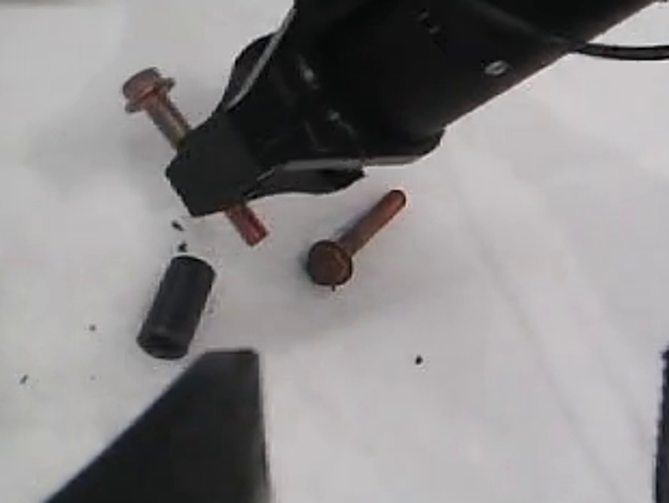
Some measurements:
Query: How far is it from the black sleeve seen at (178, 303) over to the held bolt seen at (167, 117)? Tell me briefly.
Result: They're about 3.0 inches apart.
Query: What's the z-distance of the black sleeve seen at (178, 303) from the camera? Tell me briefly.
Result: Close to 15.1 inches.
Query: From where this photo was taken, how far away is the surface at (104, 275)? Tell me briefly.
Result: Approximately 15.4 inches.
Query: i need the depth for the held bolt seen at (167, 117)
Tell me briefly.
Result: Somewhere near 16.3 inches.
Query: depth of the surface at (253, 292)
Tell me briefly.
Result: The surface at (253, 292) sits about 16.7 inches away.
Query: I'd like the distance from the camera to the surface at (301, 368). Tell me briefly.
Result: Roughly 16.6 inches from the viewpoint.
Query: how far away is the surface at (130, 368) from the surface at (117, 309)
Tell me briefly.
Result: Roughly 0.8 inches.
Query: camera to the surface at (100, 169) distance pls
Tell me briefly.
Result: Somewhere near 16.1 inches.
